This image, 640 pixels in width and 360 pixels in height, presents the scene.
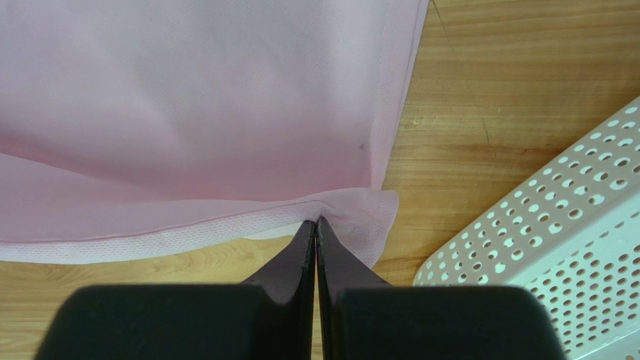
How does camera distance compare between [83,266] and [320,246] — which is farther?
[83,266]

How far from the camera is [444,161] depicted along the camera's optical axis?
23.2 centimetres

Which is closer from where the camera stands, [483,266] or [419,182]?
[483,266]

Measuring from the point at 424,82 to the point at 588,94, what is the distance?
10.6 cm

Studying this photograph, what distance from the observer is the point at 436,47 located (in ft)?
0.66

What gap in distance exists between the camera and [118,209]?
0.23 metres

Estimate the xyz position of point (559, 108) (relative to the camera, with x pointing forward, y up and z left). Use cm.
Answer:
(21.7, 4.7, -15.5)

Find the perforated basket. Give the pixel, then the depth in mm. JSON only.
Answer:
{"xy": [554, 259], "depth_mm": 163}

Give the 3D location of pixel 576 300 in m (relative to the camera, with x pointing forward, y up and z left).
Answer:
(0.265, -0.095, -0.203)

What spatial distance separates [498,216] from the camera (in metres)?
0.22

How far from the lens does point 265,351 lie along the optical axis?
0.127 feet

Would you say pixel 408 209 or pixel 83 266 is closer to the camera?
pixel 408 209

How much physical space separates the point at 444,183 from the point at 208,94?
0.560 ft

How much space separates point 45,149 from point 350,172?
8.20 inches

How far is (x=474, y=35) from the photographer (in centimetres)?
19.8

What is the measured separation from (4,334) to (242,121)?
0.30 metres

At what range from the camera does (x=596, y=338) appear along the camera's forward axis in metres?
0.29

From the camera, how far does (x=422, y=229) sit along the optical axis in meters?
0.26
